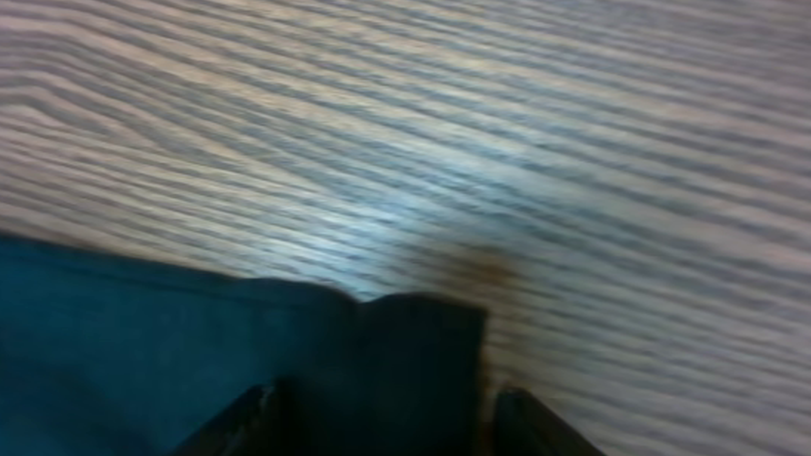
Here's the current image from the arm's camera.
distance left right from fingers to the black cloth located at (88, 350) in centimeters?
left: 6.8
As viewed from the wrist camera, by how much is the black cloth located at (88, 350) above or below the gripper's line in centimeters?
up: 0.2
